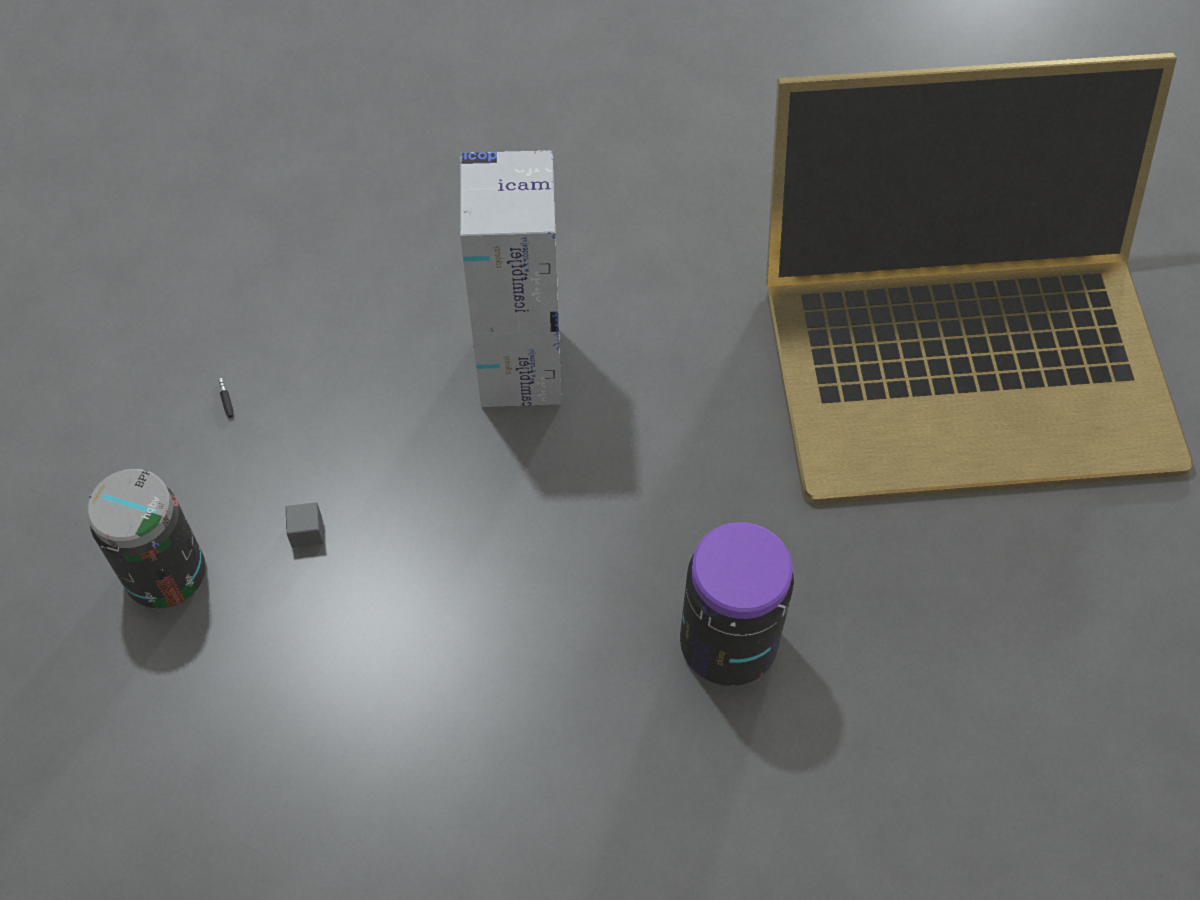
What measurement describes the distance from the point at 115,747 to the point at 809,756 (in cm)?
50.8

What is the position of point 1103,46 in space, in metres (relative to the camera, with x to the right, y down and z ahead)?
(0.489, -0.392, 1.485)

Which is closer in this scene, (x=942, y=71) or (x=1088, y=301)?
(x=942, y=71)

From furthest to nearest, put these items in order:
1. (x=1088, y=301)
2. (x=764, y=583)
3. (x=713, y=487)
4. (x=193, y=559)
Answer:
(x=1088, y=301)
(x=713, y=487)
(x=193, y=559)
(x=764, y=583)

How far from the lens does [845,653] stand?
1.161m

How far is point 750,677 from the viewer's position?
1.134 metres

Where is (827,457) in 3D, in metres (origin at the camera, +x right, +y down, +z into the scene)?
(0.184, 0.006, 1.235)

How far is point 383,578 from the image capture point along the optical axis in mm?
1192

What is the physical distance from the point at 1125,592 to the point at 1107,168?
355 mm

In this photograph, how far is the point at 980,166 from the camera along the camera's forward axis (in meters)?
1.260

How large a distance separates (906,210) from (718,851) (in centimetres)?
55.2

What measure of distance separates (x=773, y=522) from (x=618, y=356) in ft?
0.659

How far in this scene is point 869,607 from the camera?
1.180 metres

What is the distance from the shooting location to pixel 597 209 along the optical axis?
54.36 inches

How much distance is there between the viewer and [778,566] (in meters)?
1.051

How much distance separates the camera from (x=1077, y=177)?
1275 millimetres

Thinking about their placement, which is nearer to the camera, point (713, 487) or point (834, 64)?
point (713, 487)
